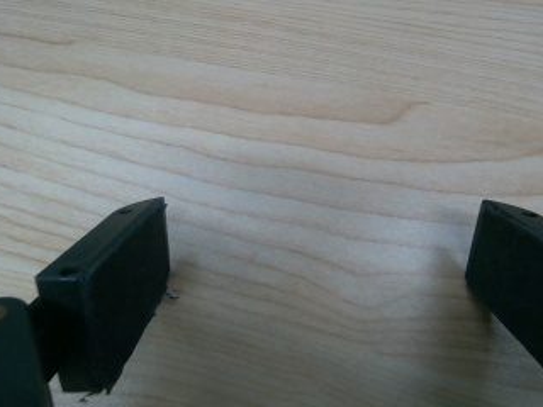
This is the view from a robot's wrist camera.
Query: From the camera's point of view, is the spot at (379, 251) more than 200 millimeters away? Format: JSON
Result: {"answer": false}
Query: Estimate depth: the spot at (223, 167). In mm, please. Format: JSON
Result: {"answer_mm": 119}
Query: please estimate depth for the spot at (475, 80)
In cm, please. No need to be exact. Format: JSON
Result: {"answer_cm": 13}
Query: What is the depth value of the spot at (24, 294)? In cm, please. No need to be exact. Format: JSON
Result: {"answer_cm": 10}
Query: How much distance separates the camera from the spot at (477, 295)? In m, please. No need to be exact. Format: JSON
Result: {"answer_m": 0.10}
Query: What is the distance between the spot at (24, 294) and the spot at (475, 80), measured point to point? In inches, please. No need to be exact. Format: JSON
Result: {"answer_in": 6}
